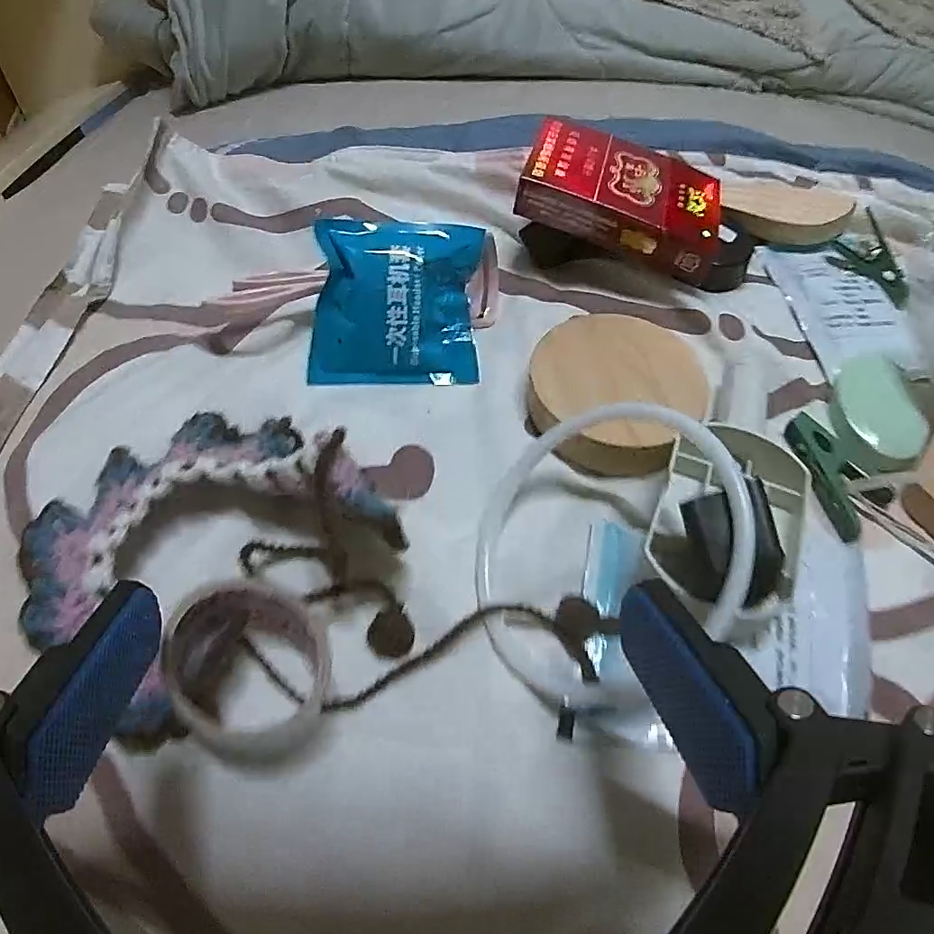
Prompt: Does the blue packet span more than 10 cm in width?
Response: No

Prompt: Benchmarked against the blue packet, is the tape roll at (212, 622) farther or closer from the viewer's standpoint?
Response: Closer

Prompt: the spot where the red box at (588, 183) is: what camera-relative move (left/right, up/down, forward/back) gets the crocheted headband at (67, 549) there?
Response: Right by 18.1 cm, up by 13.8 cm, forward by 5.4 cm

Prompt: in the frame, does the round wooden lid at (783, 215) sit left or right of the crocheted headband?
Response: Right

